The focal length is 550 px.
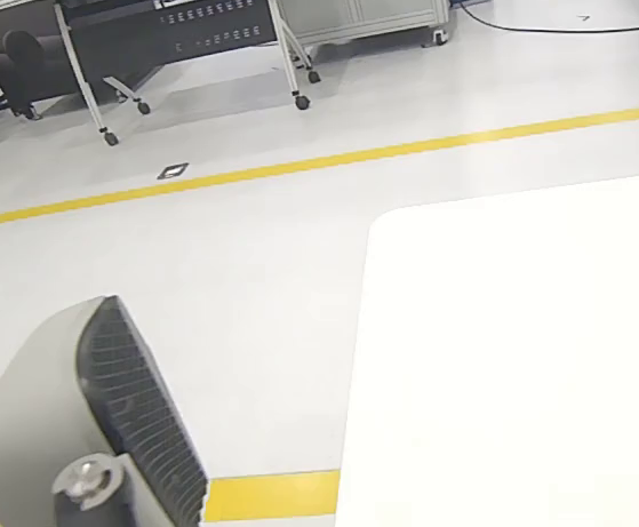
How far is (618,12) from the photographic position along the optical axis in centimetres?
289.9

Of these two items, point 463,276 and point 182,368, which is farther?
point 182,368

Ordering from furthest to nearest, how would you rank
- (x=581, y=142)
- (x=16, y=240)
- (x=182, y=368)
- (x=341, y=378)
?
(x=16, y=240), (x=581, y=142), (x=182, y=368), (x=341, y=378)

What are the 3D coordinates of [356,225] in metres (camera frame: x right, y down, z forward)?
(0.125, -0.126, 1.868)

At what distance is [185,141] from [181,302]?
1280 mm

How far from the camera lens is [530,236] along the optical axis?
436 mm

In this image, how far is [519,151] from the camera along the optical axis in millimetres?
2005

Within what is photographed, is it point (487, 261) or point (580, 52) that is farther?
point (580, 52)

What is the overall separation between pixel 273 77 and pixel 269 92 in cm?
22.8

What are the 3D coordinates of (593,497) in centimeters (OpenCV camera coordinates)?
(14.5, 12.5, 26.0)

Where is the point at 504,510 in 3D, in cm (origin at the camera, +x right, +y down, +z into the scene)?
(9.9, 13.4, 27.3)

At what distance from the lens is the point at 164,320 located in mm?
1740

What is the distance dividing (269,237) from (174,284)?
1.125 feet

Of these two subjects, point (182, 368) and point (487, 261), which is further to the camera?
point (182, 368)

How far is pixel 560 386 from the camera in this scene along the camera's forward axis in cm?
32.0

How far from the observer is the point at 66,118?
364.0cm

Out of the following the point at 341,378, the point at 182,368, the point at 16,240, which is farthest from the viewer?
the point at 16,240

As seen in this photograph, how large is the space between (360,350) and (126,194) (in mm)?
2325

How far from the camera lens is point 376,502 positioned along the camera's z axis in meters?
0.302

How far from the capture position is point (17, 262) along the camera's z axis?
2331mm

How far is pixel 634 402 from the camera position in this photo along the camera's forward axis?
294 millimetres

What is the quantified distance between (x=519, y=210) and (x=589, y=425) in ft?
0.739

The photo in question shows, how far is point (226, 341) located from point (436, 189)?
2.953ft
